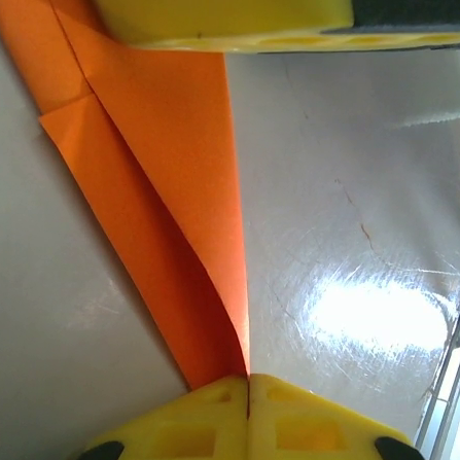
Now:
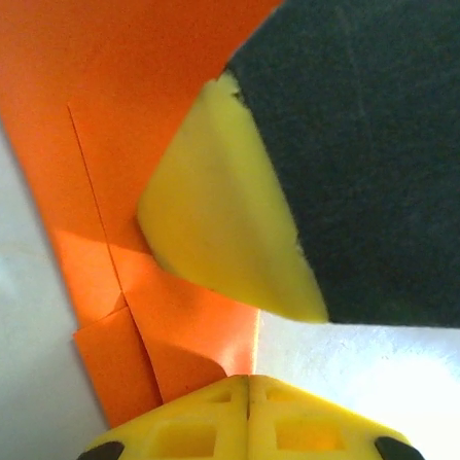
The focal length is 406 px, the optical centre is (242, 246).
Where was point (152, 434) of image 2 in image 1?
on the gripper
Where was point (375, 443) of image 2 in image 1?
on the gripper
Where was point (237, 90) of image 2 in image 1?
out of view
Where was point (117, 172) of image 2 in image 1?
out of view
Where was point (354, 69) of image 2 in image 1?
out of view
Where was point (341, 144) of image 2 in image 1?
out of view
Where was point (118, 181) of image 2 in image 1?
out of view
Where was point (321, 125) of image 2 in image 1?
out of view
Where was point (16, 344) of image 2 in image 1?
out of view
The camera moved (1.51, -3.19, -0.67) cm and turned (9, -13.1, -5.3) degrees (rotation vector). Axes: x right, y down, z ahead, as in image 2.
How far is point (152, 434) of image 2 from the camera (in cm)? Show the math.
Same point in image 1: it moves with the camera, so can't triangulate
Depth by eye: about 6.8 cm
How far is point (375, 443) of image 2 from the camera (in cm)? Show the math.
Same point in image 1: it moves with the camera, so can't triangulate
Depth by eye: about 6.3 cm
